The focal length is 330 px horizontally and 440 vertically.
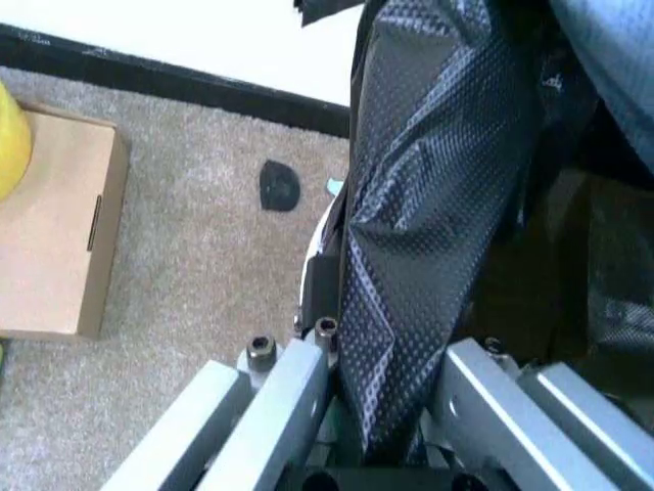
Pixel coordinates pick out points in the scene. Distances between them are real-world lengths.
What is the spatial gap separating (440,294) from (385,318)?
15 millimetres

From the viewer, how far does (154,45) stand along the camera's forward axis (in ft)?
1.337

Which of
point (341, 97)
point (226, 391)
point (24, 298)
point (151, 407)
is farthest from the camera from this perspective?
point (341, 97)

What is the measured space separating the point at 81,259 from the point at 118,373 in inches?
4.20

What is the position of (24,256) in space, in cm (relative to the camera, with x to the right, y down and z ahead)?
(-30.4, 0.7, 33.2)

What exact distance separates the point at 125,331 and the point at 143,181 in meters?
0.149

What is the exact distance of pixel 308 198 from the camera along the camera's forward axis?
0.500 m

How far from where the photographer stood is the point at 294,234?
482mm

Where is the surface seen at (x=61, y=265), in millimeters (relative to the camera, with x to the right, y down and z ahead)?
(-273, 14, 340)

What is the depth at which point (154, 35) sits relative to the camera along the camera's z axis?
15.51 inches

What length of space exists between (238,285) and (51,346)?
210 millimetres

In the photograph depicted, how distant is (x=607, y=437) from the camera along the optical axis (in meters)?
0.065

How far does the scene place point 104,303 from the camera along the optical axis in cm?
38.8

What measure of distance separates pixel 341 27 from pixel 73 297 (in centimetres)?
36.5

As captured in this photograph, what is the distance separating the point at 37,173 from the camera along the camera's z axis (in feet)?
1.160

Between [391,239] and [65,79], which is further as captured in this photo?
[65,79]

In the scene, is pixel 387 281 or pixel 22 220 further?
pixel 22 220

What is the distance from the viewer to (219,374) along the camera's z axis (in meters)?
0.079

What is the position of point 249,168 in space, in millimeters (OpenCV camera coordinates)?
(-109, -86, 484)

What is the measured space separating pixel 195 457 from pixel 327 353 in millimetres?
38

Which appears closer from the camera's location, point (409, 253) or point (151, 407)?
point (409, 253)

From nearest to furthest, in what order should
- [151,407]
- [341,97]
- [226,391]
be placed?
1. [226,391]
2. [151,407]
3. [341,97]

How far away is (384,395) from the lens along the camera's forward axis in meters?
0.080
